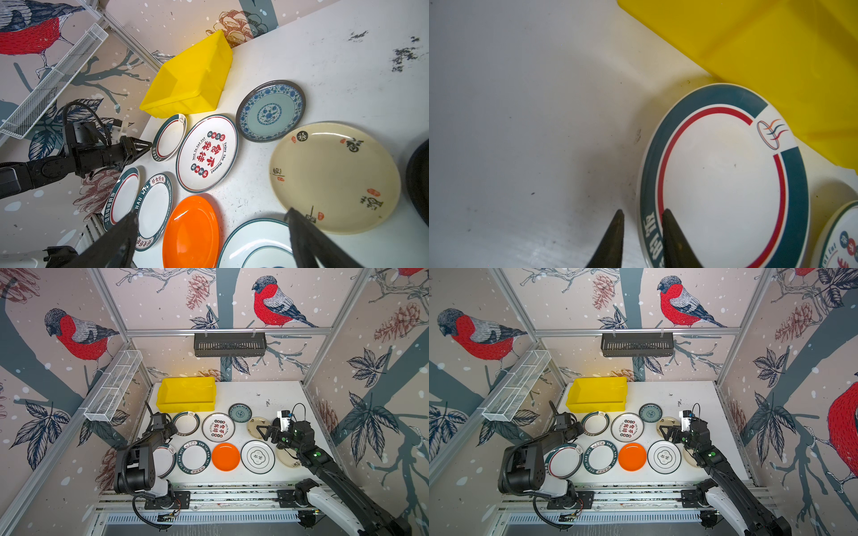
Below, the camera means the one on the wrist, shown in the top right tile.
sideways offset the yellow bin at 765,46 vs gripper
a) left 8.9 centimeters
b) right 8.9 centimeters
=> b
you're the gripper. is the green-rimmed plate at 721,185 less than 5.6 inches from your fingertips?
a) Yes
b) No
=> a
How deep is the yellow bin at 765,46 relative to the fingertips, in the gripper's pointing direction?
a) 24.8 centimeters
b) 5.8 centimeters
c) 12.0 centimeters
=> b
